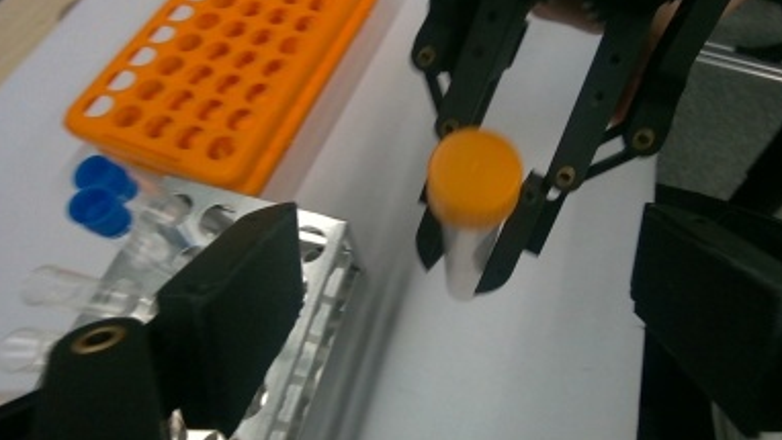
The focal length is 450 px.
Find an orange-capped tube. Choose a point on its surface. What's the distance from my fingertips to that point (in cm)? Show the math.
Where the fingertips would meet: at (465, 228), depth: about 11.4 cm
Orange-capped tube: at (473, 164), depth: about 9.9 cm
Ahead = object depth - fingertip depth = 9.9 - 11.4 = -1.5 cm
Right of the fingertips: about 0.1 cm
Down from the fingertips: about -1.5 cm
Total distance = sqrt(ahead^2 + right^2 + down^2) = sqrt((-1.5)^2 + 0.1^2 + (-1.5)^2) = 2.1 cm
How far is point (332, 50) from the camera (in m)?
0.333
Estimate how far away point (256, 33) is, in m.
0.311
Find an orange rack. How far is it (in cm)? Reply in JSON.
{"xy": [193, 107], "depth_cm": 27.9}
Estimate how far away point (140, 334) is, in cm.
6.2
